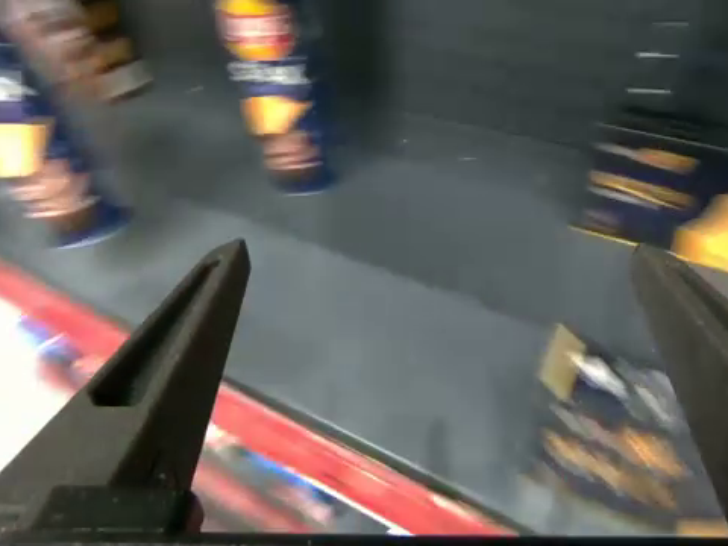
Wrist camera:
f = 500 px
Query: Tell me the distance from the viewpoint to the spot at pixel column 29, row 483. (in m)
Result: approximately 0.069 metres
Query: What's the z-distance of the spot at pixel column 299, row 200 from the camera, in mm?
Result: approximately 472 millimetres
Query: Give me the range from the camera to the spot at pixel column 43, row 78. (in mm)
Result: approximately 369 millimetres
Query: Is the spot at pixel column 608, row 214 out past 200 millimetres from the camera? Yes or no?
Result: yes
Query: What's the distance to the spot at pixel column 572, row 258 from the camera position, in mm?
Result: approximately 384 millimetres
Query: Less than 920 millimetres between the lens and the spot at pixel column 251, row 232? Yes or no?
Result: yes
